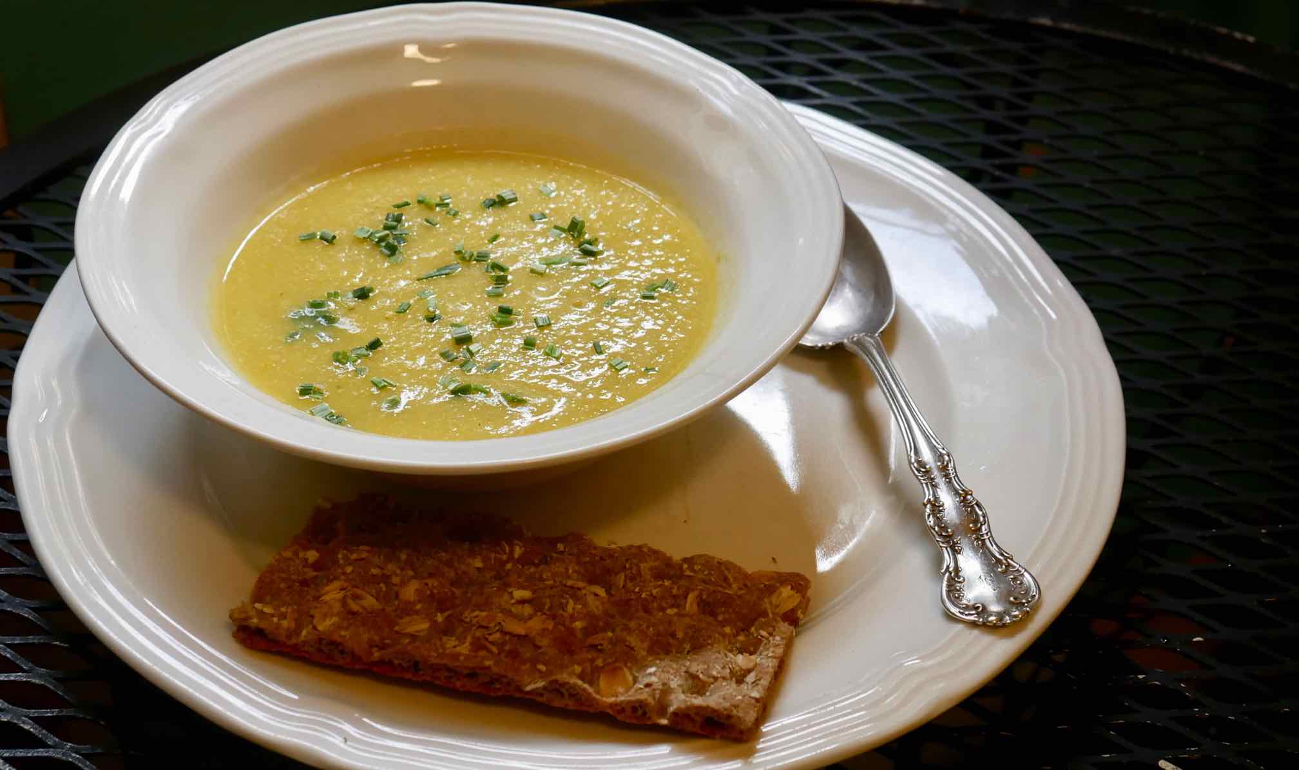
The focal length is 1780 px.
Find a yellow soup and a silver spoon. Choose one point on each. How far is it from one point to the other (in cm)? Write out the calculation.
Yellow soup: pixel (465, 295), depth ≈ 44.7 cm
Silver spoon: pixel (935, 470), depth ≈ 40.9 cm
Offset across the image ≈ 12.0 cm
Depth offset = 44.7 - 40.9 = 3.8 cm
Distance = √(offset across the image² + depth offset²) = √(12.0² + 3.8²) = 12.6 cm
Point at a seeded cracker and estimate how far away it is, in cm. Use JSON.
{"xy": [530, 617], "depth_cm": 37.6}
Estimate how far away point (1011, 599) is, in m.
0.38
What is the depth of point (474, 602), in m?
0.38
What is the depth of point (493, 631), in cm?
37.2
